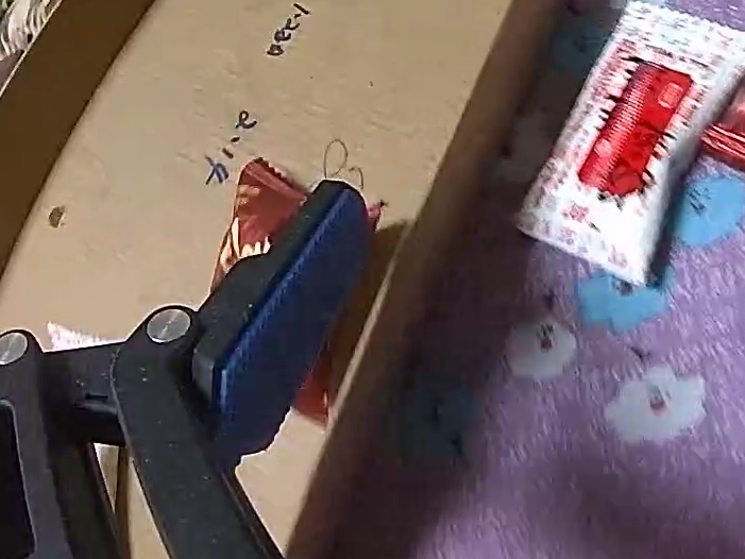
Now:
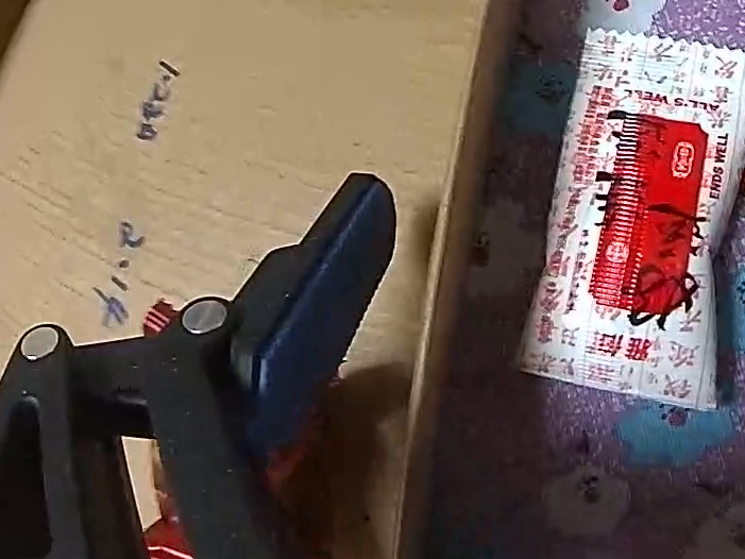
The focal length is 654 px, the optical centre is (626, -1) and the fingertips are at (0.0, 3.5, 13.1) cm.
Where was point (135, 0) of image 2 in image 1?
out of view
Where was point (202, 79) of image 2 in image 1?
[323, 19]
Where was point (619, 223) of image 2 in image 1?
[612, 130]
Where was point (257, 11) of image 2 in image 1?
out of view
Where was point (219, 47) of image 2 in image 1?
out of view
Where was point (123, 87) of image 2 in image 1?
[261, 20]
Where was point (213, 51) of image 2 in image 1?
[335, 1]
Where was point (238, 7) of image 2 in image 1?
out of view
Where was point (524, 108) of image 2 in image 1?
[563, 52]
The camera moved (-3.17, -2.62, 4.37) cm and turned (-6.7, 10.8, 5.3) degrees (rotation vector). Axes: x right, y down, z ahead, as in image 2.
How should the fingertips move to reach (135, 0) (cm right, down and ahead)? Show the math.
In image 1: out of view, so can't triangulate
Estimated depth ≈ 15.6 cm
Right of the camera ≈ -14.7 cm
Down from the camera ≈ 0.0 cm
From the fingertips = (right, down, depth) - fingertips = (-14.7, 0.0, 15.6) - (0.0, 3.5, 13.1) = (-14.7, -3.5, 2.5) cm
Would the fingertips close on that exact spot? no
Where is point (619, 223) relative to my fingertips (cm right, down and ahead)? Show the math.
In image 1: (612, 130)
Lens distortion: small
Without the rotation = (612, 130) rotated by (6.7, -10.8, -5.3) degrees = (497, 60)
Parallax in y = 60 - 223 = -163 px
Pixels from centre = 60 - (-1) = 61 px
Depth = (focal length × move down - pixels from centre × move ahead) / parallax = (654 × (-2.62) - 61 × 4.37) / (-163) = (-1713.48 - 266.57) / (-163) = -1980.05 / (-163) = 12.1 cm
Right of the camera ≈ -0.1 cm
Down from the camera ≈ 4.3 cm
From the fingertips = (right, down, depth) - fingertips = (-0.1, 4.3, 12.1) - (0.0, 3.5, 13.1) = (-0.1, 0.8, -1.0) cm
Would the fingertips close on that exact spot? yes
